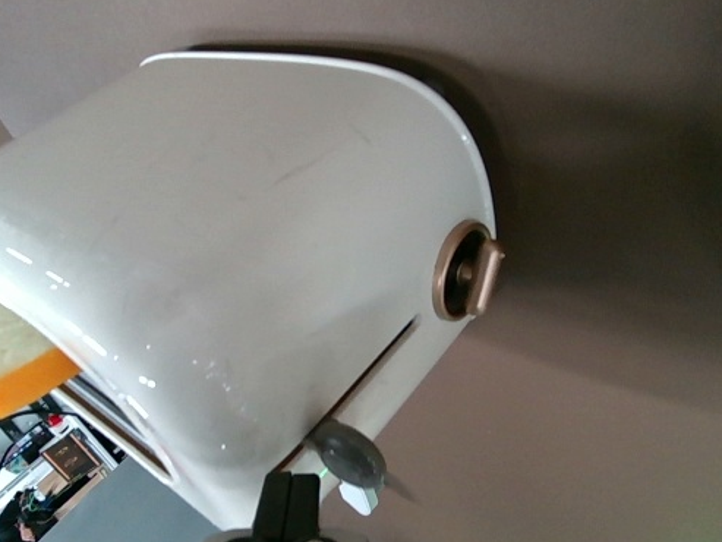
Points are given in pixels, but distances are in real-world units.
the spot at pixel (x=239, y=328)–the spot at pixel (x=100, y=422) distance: 14.7 cm
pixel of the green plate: not in frame
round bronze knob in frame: yes
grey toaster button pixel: (x=349, y=456)
